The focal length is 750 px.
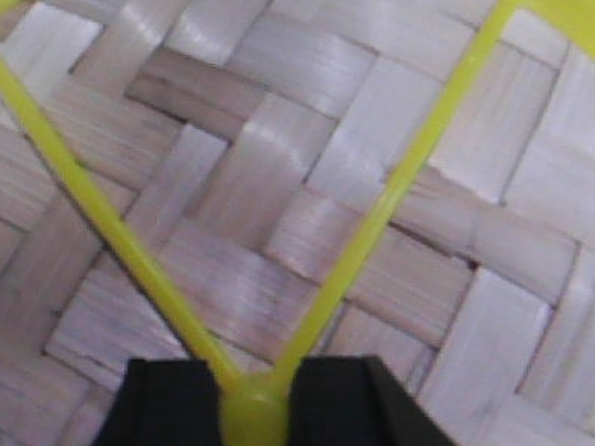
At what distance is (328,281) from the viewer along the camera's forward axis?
14.4 cm

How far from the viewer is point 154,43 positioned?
156 millimetres

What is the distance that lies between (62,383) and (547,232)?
0.097 meters

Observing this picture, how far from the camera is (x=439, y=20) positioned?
16.6cm

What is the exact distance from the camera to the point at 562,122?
162 mm

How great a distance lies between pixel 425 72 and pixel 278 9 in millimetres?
34

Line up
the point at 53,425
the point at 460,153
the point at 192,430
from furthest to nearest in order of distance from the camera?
the point at 460,153 > the point at 53,425 > the point at 192,430

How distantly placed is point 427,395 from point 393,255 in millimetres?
27

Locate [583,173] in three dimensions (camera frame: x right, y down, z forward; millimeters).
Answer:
(58, -10, 158)

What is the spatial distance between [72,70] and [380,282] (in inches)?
3.03

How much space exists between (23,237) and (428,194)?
0.079m

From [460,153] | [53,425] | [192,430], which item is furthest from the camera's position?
[460,153]

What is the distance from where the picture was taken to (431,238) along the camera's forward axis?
0.487 feet

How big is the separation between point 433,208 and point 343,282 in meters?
0.024

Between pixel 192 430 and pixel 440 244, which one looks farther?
pixel 440 244

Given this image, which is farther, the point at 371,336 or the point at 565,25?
the point at 565,25

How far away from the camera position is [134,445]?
0.299ft

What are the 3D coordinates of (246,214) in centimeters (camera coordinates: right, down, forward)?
(-1.0, -0.2, 14.6)

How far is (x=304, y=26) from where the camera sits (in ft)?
0.527

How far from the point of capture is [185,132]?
15.0cm

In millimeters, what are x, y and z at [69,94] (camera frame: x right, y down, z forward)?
(-47, -26, 152)

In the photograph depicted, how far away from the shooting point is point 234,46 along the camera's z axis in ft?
0.514
